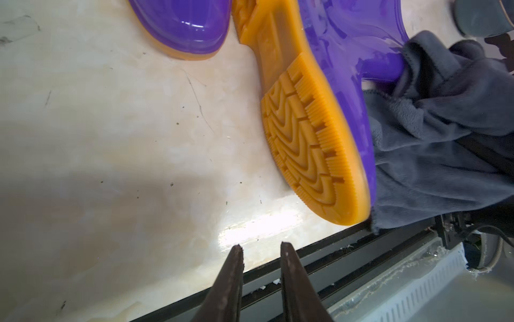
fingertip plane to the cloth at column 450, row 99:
12 cm
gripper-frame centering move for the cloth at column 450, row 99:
19 cm to the right, then 5 cm up
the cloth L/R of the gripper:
right
